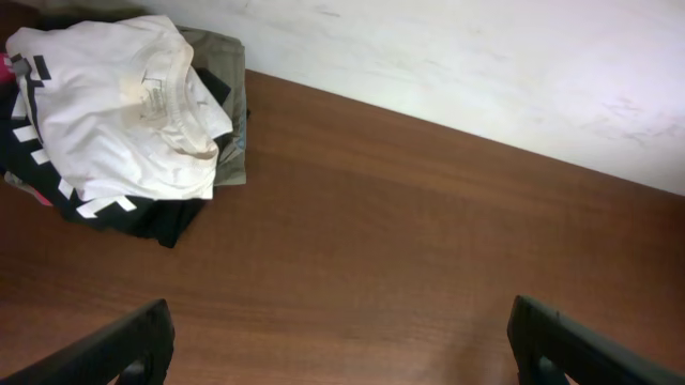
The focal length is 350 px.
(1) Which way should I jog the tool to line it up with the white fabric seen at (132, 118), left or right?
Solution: left
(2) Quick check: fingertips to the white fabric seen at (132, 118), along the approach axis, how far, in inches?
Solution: 13.3 in
